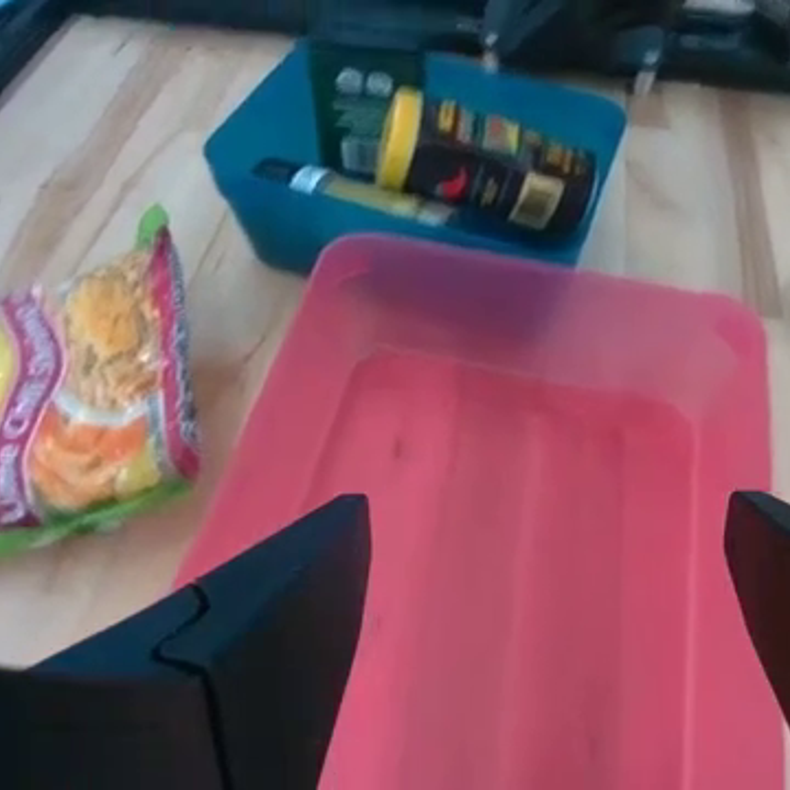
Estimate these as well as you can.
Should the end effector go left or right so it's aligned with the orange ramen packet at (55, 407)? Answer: left
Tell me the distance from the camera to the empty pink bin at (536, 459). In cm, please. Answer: 32.6
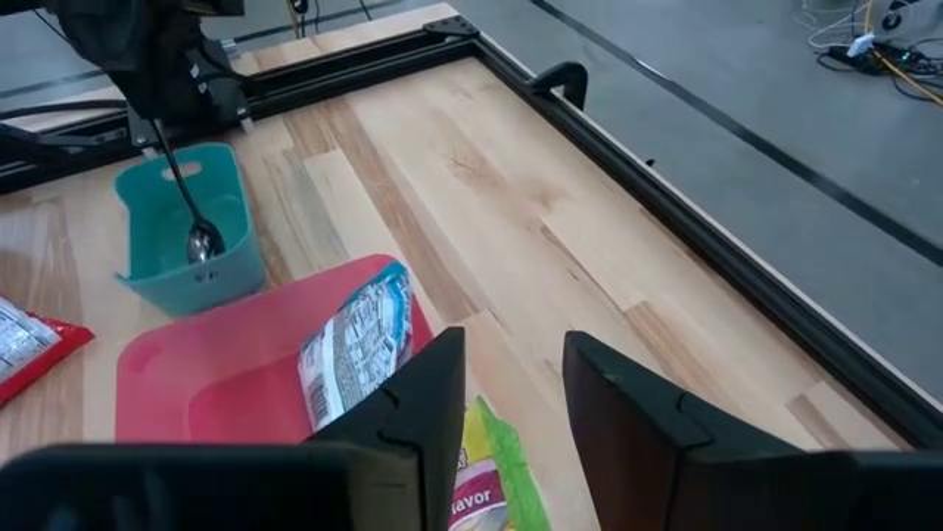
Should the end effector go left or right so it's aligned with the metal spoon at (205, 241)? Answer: left
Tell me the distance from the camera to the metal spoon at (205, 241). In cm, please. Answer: 41.1
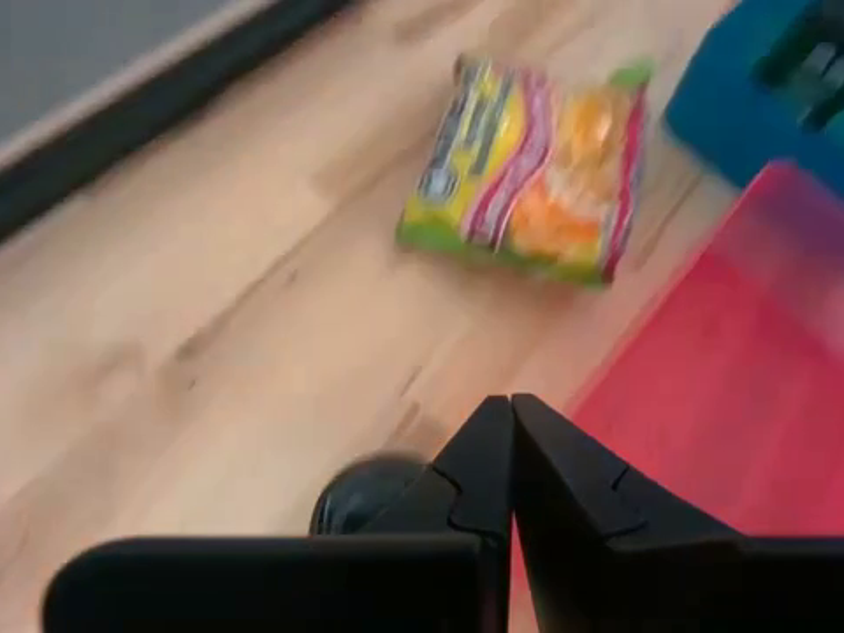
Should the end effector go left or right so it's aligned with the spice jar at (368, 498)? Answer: left
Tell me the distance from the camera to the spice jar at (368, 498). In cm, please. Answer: 16.2
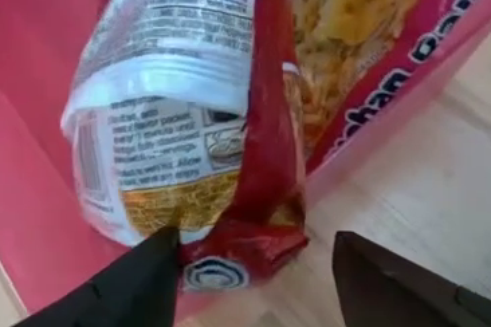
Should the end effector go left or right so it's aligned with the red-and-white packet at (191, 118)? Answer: left
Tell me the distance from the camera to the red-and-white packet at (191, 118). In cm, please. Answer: 9.7
